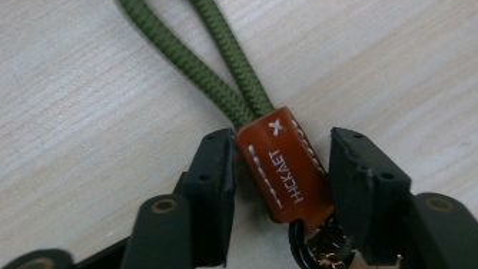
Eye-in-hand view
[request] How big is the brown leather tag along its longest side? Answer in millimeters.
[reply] 37 millimetres
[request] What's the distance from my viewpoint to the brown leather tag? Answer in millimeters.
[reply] 99 millimetres
